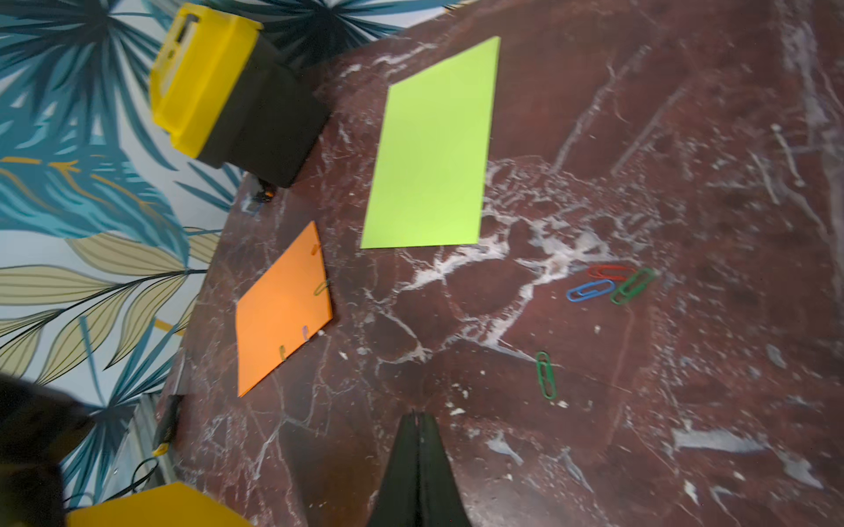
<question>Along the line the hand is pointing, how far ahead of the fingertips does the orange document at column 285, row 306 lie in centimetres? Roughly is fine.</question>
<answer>27 cm</answer>
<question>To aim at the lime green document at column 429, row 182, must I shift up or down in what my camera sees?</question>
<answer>Up</answer>
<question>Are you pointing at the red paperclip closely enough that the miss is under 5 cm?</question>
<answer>No</answer>
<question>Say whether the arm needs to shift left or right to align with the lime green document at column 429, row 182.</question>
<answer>Right</answer>
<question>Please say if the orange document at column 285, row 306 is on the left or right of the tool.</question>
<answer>Left</answer>
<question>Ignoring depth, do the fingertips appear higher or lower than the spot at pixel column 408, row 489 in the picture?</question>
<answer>Higher</answer>
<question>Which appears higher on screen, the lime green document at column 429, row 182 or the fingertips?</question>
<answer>The lime green document at column 429, row 182</answer>
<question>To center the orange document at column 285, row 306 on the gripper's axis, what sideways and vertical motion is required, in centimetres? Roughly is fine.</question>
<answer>18 cm left, 15 cm down</answer>
